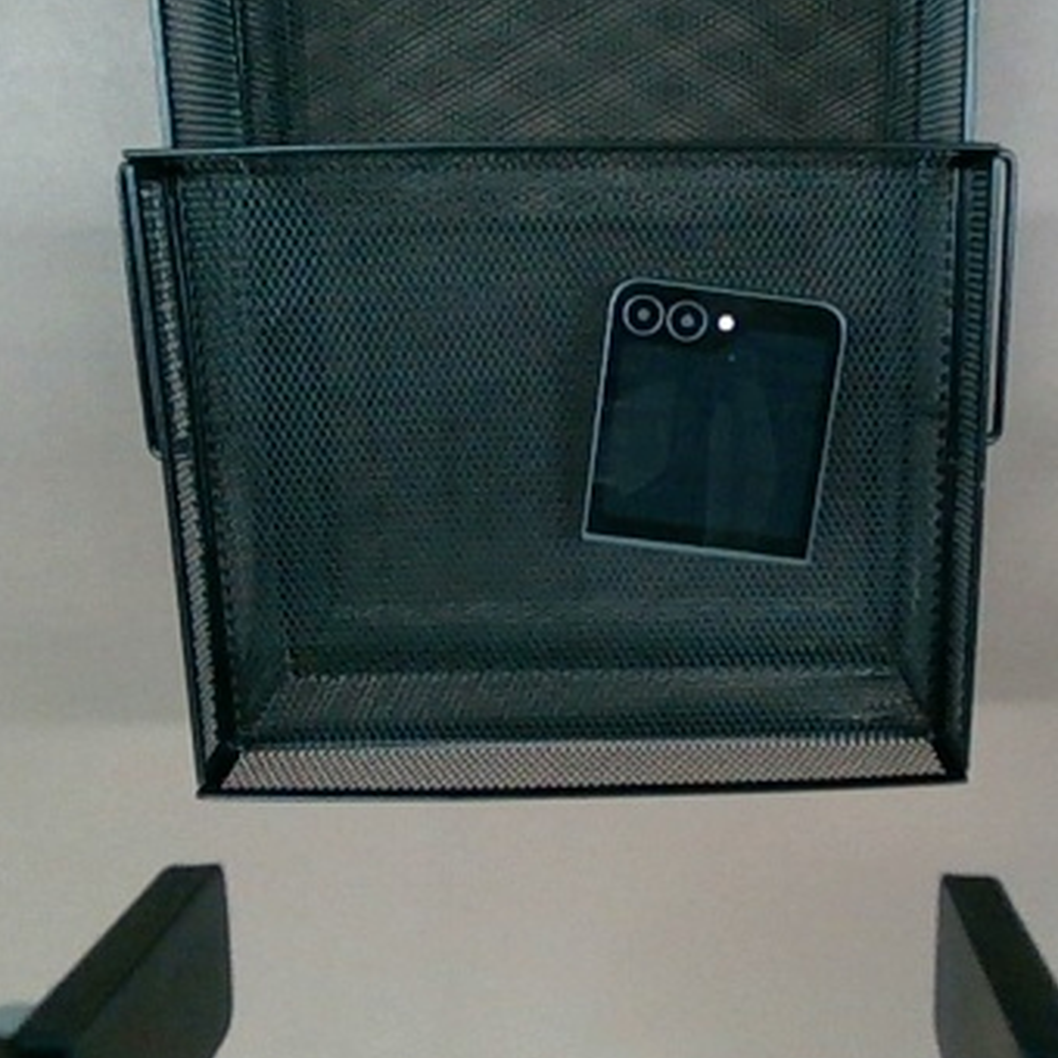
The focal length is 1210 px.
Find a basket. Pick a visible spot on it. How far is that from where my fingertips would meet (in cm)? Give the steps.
Where the fingertips would meet: at (594, 903), depth ~ 16.4 cm
Basket: at (474, 676), depth ~ 47.3 cm
Forward = object depth - fingertip depth = 47.3 - 16.4 = 30.9 cm
Right of the fingertips ~ -6.7 cm
Down from the fingertips ~ 2.3 cm
Total distance = sqrt(forward**2 + right**2 + down**2) = sqrt(30.9**2 + (-6.7)**2 + 2.3**2) = 31.7 cm
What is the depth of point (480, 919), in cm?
56.2
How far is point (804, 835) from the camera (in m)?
0.558
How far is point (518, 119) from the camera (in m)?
0.482
